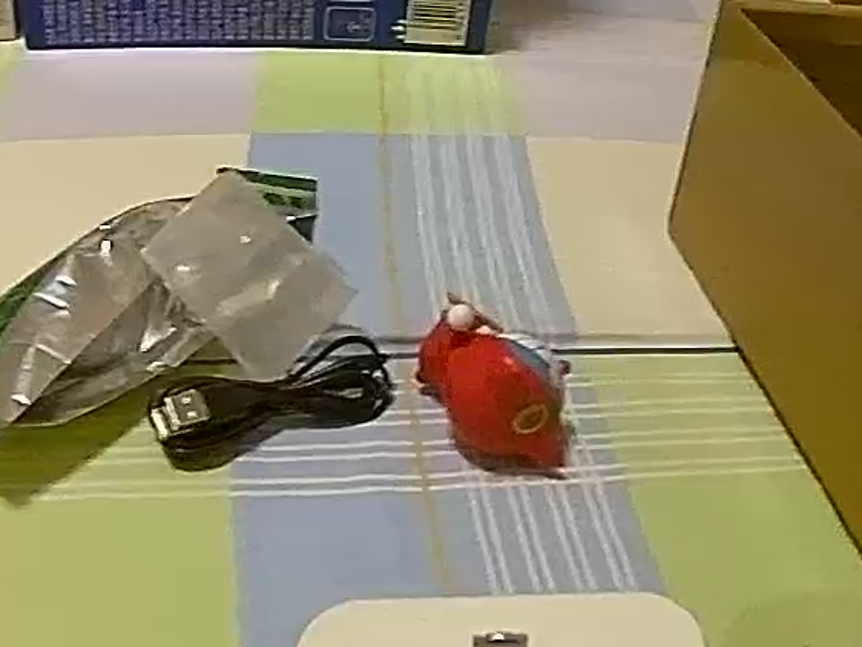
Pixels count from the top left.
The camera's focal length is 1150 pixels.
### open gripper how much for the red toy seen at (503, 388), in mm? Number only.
66

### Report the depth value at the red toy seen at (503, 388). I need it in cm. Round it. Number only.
40

